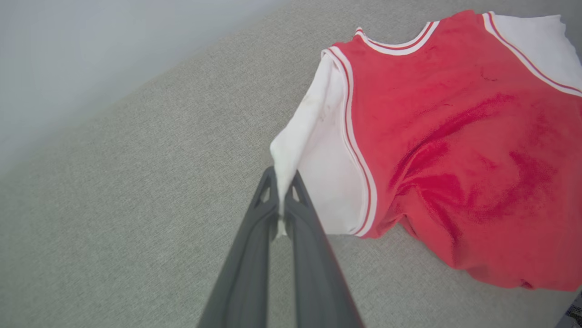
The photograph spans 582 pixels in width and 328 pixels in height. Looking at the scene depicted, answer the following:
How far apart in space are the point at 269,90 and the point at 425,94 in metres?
0.18

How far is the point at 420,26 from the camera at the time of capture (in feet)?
0.96

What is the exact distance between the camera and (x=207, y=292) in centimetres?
19.7

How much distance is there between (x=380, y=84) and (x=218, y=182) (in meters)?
0.21

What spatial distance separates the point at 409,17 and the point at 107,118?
42.7cm

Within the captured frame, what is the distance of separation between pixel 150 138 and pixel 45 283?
7.07 inches

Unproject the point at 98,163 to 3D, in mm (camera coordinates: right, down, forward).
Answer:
(-222, 7, 253)

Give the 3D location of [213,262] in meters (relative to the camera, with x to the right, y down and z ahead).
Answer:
(-0.071, 0.097, 0.206)

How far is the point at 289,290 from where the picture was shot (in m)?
0.20

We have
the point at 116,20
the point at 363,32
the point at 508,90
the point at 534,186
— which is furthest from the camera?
the point at 116,20

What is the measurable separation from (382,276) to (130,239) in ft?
0.80

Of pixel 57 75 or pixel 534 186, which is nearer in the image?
pixel 534 186

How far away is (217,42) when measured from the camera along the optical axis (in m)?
0.32

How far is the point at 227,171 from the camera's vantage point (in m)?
0.23

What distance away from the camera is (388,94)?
9.80 inches

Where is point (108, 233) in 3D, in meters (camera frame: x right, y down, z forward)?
(-0.184, 0.077, 0.220)

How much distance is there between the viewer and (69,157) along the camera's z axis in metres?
0.26

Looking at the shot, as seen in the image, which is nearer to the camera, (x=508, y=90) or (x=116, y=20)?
(x=508, y=90)

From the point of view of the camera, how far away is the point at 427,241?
0.19 metres

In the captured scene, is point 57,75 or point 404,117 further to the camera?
point 57,75

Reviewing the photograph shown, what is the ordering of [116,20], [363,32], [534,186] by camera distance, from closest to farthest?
[534,186] → [363,32] → [116,20]

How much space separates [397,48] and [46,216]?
1.506 feet

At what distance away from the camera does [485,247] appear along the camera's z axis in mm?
172
